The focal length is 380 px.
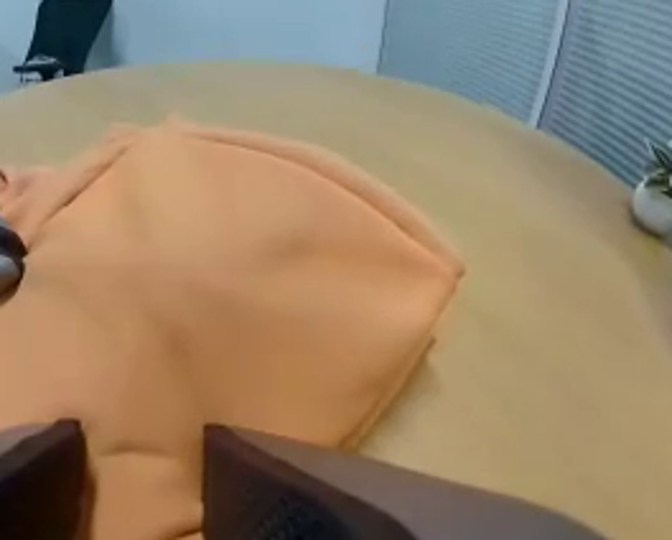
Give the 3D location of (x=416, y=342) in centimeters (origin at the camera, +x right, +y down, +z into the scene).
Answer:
(3.2, 2.8, 16.1)

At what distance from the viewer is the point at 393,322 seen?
157 mm

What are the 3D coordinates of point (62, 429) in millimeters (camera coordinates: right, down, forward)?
(-72, 49, 86)

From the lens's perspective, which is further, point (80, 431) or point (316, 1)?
point (316, 1)

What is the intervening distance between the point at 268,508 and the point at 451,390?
13.7 centimetres

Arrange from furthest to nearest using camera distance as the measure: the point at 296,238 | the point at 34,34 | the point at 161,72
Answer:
the point at 34,34, the point at 161,72, the point at 296,238

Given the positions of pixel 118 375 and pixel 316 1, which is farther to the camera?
pixel 316 1

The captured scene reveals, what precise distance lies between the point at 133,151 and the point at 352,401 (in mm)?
147

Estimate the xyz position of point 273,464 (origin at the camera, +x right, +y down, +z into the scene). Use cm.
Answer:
(-1.2, 4.6, 8.8)

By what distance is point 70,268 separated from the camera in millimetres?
129

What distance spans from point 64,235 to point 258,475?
135 millimetres

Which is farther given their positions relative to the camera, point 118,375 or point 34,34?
point 34,34

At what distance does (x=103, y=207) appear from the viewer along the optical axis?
0.144 metres

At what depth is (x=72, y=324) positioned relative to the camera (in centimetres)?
11.4

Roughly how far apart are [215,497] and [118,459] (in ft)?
0.107

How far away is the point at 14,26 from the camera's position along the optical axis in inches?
51.78

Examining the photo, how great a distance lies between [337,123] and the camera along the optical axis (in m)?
0.458

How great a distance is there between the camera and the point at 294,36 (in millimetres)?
1843

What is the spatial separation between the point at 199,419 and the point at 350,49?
7.170 ft

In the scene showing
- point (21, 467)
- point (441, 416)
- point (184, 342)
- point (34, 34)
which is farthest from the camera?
point (34, 34)

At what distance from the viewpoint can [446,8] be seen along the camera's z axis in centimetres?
140.8

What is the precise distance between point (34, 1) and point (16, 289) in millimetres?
2268

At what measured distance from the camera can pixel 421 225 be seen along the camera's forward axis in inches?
6.76
